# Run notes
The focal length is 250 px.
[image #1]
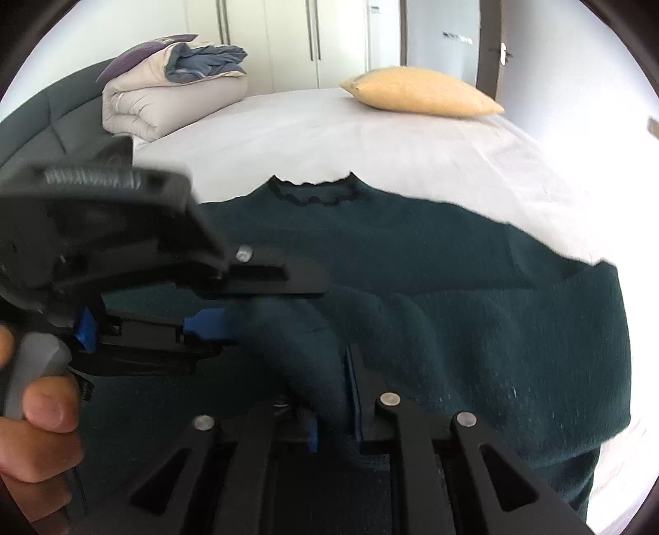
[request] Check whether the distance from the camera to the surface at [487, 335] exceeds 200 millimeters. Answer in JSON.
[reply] {"estimate": false}
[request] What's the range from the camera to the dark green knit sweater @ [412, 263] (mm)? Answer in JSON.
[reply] {"estimate_mm": 196}
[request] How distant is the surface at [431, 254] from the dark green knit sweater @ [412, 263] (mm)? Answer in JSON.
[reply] {"estimate_mm": 20}
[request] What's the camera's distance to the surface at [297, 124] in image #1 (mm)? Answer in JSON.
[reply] {"estimate_mm": 488}
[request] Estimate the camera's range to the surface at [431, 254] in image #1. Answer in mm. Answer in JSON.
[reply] {"estimate_mm": 199}
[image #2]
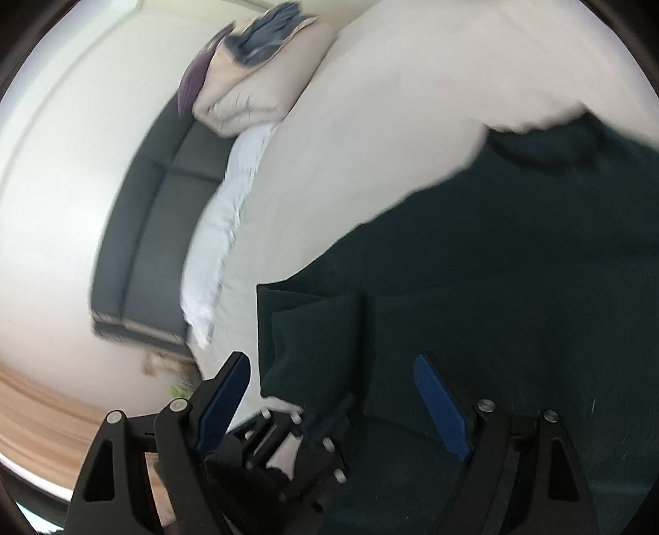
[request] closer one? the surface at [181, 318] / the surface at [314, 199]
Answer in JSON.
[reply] {"estimate": "surface at [314, 199]"}
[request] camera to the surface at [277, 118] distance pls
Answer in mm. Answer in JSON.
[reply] {"estimate_mm": 896}
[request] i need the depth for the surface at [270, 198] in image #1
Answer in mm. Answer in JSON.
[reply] {"estimate_mm": 264}
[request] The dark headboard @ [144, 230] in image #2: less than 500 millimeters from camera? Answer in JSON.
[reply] {"estimate": false}
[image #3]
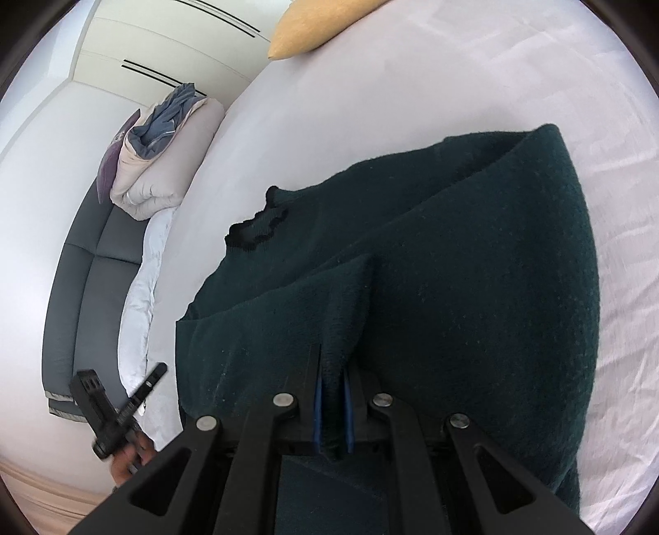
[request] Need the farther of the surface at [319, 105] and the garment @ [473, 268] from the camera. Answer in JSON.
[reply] {"estimate": "surface at [319, 105]"}
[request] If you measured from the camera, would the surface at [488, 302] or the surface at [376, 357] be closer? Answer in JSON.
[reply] {"estimate": "surface at [488, 302]"}
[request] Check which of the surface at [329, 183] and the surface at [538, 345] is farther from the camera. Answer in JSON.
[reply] {"estimate": "surface at [329, 183]"}
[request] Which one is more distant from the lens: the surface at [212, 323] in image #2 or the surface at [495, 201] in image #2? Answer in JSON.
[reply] {"estimate": "surface at [212, 323] in image #2"}
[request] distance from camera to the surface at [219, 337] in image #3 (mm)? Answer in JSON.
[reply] {"estimate_mm": 235}
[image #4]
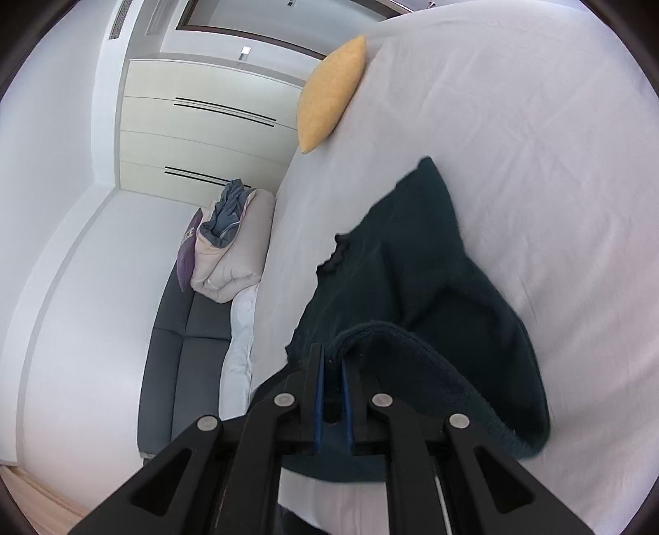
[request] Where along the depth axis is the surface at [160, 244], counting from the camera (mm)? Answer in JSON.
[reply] {"estimate_mm": 2090}
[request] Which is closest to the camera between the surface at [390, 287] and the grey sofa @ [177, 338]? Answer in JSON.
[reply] {"estimate": "surface at [390, 287]"}
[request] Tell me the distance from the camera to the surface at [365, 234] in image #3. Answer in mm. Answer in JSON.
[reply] {"estimate_mm": 134}
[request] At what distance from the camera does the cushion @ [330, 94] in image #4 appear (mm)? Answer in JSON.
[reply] {"estimate_mm": 569}
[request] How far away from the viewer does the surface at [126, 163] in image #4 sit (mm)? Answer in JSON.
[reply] {"estimate_mm": 1944}
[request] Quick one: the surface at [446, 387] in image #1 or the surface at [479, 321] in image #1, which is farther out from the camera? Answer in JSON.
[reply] {"estimate": "surface at [479, 321] in image #1"}
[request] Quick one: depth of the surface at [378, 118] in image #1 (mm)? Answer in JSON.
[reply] {"estimate_mm": 477}
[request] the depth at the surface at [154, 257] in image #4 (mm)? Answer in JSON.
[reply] {"estimate_mm": 1982}
